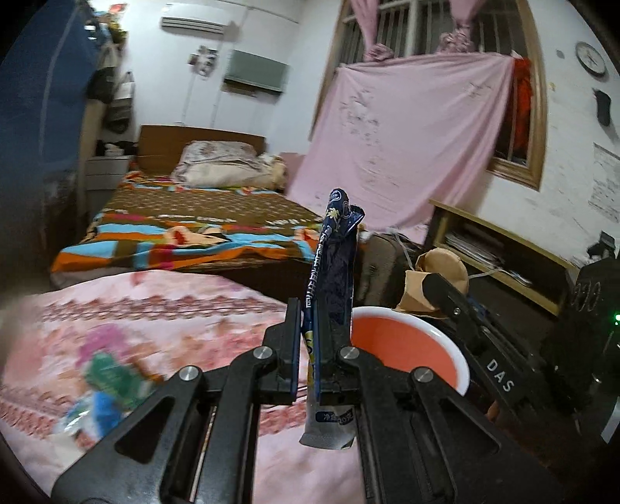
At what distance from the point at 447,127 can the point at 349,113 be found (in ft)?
2.581

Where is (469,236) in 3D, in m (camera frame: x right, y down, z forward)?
(0.584, -0.038, 0.707)

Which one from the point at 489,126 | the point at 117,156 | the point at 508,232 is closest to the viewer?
the point at 508,232

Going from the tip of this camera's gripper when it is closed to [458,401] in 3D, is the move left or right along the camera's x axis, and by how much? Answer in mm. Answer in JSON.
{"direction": "right", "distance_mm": 47}

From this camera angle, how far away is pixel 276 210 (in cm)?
147.6

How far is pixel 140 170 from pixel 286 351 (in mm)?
2521

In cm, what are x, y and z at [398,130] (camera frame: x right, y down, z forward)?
(54.5, -69.3, 121.4)

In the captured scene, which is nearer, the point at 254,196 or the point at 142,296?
the point at 142,296

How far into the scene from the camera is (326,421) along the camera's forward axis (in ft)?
0.303

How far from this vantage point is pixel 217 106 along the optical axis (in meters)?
2.138

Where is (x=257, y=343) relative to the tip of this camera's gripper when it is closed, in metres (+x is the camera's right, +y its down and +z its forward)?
(-0.057, 0.078, 0.130)

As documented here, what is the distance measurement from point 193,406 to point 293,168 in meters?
2.234

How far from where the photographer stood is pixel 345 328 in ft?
0.307

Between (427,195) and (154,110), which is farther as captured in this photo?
(154,110)

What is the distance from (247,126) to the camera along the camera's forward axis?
241.1cm

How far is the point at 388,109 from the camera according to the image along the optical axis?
1253mm

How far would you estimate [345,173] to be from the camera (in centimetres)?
157.0

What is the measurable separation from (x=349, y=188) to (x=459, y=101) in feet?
2.992

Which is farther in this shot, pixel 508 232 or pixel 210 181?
pixel 210 181

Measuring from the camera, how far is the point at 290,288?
837 mm

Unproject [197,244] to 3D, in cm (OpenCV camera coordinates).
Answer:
(-37.7, -1.0, 77.3)

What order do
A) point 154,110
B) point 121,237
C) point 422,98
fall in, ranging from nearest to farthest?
point 121,237, point 422,98, point 154,110

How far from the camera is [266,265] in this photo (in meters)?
0.757

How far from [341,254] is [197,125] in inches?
104.20

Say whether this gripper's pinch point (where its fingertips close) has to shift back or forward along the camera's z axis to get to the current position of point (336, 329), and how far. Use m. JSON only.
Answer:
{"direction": "back", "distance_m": 0.037}

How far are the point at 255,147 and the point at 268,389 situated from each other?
108.85 inches

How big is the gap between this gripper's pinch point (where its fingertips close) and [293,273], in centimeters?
69.8
